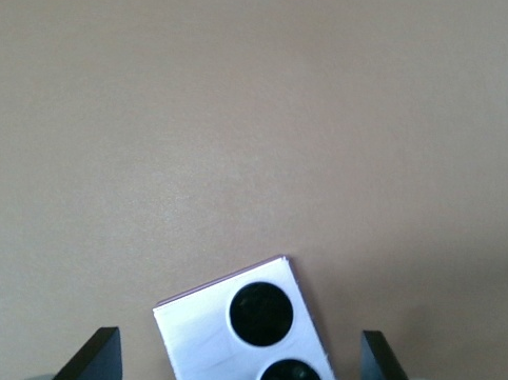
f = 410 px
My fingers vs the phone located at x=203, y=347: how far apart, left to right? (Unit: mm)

Left by 23 mm

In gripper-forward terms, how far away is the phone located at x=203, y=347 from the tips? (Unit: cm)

Around 3.9 cm

